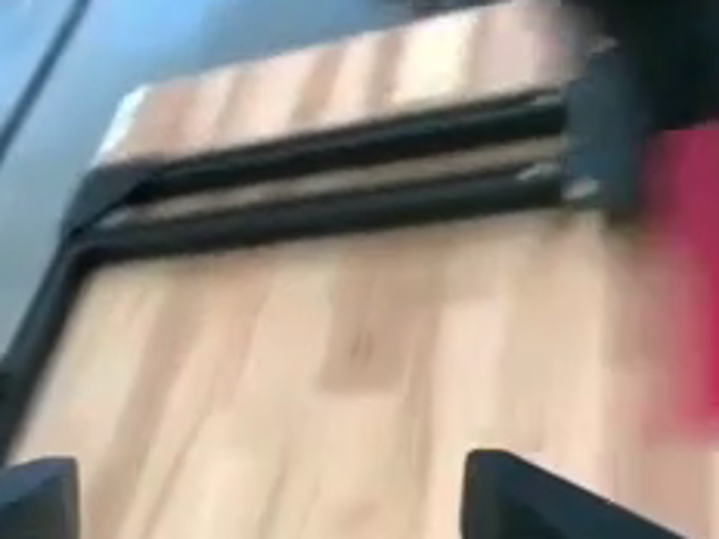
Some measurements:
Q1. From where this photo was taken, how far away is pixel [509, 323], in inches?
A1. The camera is 19.3 in from pixel [509, 323].

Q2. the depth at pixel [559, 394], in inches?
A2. It's 17.8 in away.

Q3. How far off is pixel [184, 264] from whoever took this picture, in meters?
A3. 0.604 m.

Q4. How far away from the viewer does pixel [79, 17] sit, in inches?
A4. Somewhere near 117.5 in.

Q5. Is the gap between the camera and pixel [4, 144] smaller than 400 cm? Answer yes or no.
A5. Yes.

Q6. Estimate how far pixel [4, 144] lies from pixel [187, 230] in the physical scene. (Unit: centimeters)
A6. Just about 222.0 cm.

